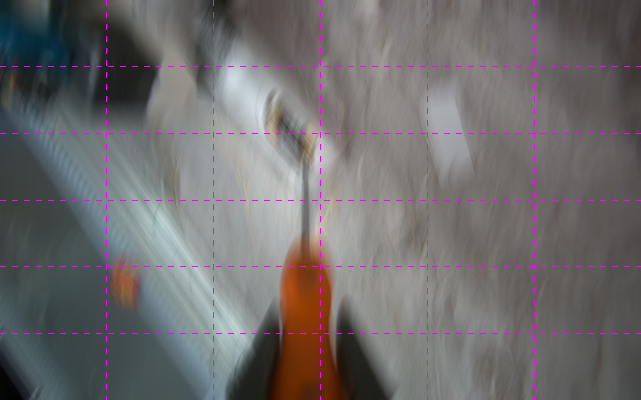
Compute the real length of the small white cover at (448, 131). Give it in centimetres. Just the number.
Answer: 6.1
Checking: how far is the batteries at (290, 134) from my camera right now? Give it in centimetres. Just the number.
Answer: 19.0
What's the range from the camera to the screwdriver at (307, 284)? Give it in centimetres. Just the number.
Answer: 8.7
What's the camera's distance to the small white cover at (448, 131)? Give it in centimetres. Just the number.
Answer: 17.3
